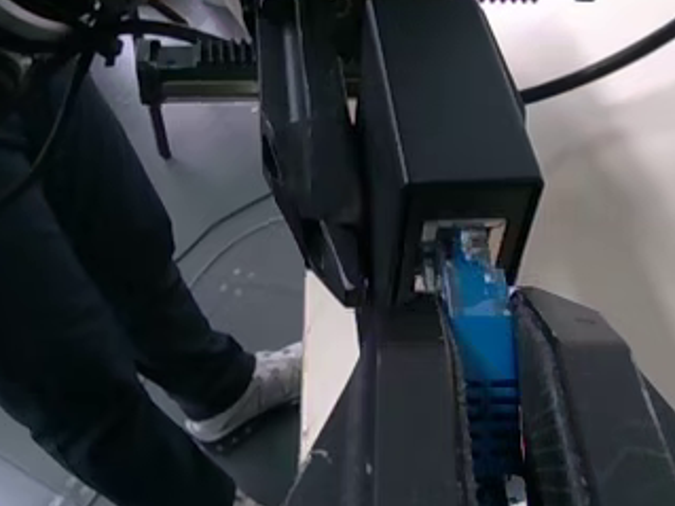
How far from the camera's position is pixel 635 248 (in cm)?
24.9

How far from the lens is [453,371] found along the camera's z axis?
2.93 inches

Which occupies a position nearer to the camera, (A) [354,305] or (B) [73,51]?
(A) [354,305]

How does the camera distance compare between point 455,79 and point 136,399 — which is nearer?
point 455,79

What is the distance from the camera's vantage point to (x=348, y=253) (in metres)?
0.130

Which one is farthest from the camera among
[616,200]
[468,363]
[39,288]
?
[39,288]

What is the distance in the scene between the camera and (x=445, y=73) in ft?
0.404

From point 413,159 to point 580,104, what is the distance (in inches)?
8.22

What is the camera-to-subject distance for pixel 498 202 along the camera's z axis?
0.111m

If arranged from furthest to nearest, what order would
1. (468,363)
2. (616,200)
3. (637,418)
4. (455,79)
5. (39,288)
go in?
(39,288)
(616,200)
(455,79)
(468,363)
(637,418)

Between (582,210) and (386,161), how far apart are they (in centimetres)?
16.7

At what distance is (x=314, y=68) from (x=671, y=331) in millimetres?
137

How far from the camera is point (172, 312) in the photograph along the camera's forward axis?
0.963m

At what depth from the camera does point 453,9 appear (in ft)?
0.433

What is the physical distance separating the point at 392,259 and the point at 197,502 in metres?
0.895

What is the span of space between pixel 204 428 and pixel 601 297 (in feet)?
2.933

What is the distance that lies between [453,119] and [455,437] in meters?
0.060

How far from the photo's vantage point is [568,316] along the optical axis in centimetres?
8.4

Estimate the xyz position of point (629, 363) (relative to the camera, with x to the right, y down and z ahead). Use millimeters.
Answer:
(26, 10, 74)

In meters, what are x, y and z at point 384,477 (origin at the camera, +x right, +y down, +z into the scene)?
(0.004, 0.017, 0.064)

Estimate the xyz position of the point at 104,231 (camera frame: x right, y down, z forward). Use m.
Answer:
(-0.235, -0.022, 0.865)

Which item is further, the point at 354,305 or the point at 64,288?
the point at 64,288

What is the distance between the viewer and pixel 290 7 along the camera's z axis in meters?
0.157
